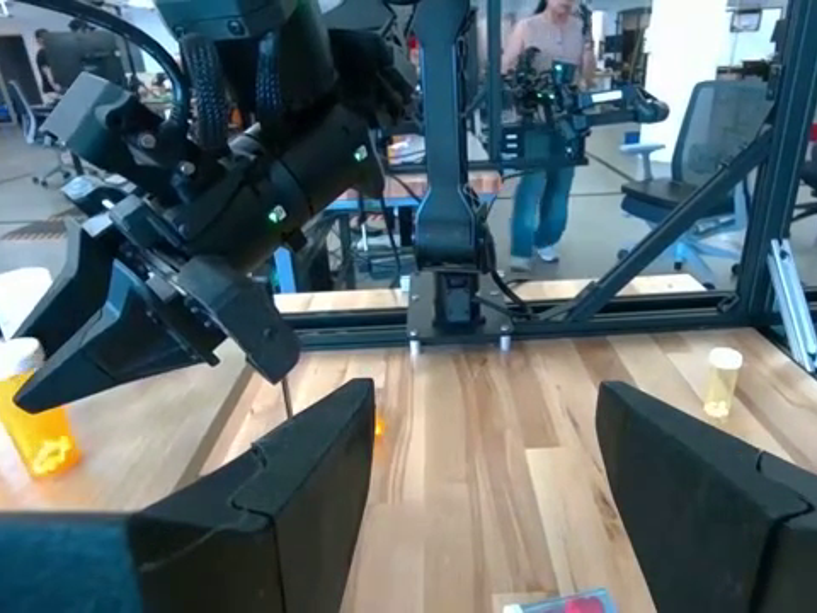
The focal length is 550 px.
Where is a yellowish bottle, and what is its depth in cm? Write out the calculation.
Position in the image: (9, 360)
Edges: (1, 342), (54, 473)
Apparent size = √((54 − 1)² + (473 − 342)²) = 141 px
True size ≈ 6.6 cm
Depth = focal length × true size ÷ apparent size = 550 × 6.6 ÷ 141 = 25.7 cm
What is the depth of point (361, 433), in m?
0.091
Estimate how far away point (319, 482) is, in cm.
6.9
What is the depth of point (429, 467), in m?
0.476
